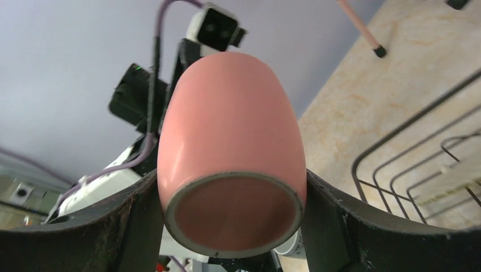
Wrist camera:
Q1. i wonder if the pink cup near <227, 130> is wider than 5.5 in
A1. no

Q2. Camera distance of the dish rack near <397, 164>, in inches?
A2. 15.7 in.

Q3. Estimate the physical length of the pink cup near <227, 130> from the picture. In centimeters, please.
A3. Around 10.6 cm long.

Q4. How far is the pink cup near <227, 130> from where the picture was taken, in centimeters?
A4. Looks like 9.7 cm.

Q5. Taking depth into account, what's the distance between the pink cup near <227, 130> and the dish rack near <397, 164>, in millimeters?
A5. It comes to 403 mm.

